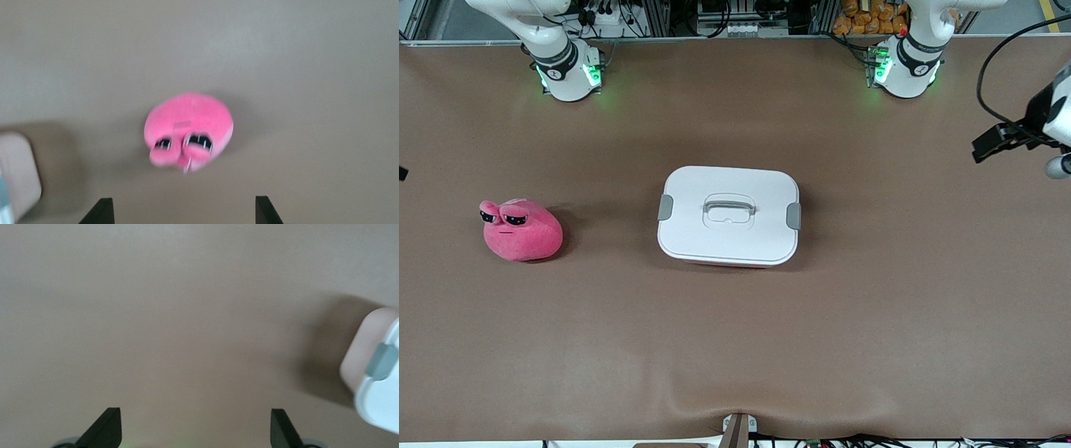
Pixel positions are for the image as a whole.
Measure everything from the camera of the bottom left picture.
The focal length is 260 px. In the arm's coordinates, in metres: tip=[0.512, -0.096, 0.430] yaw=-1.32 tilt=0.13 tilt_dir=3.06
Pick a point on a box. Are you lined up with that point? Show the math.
Box: at (393, 376)
Where the gripper would land: (215, 313)
Gap right in the picture: about 0.318 m
Gap up in the picture: about -0.090 m
Picture right, in the arm's axes = (cos(yaw), sin(yaw)) = (cos(-1.32), sin(-1.32)) = (0.248, -0.969)
Picture up, in the arm's axes = (-sin(yaw), cos(yaw)) = (0.969, 0.248)
Move = gap right * picture right + gap up * picture up = 0.318 * (0.248, -0.969) + (-0.090) * (0.969, 0.248) = (-0.008, -0.330) m
New position = tip + move = (0.512, -0.096) + (-0.008, -0.330) = (0.504, -0.426) m
Distance to move = sqrt((-0.008)^2 + (-0.330)^2) = 0.330 m
Lined up (within 0.02 m)? 0.330 >= 0.02, so no
